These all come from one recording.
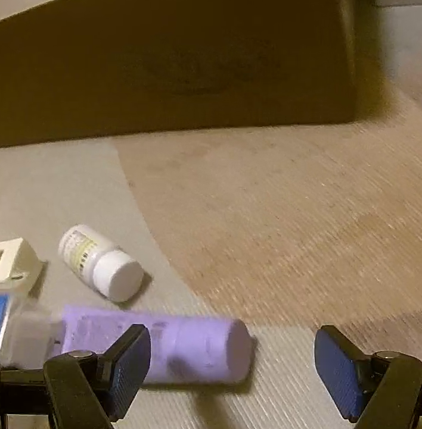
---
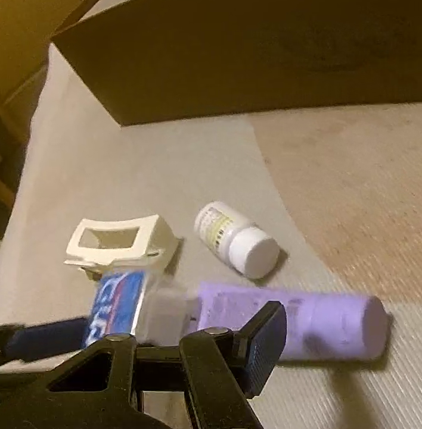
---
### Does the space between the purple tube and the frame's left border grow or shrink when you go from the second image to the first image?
Shrink.

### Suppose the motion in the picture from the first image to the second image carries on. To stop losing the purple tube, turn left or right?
Right.

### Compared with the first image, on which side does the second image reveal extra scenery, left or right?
Left.

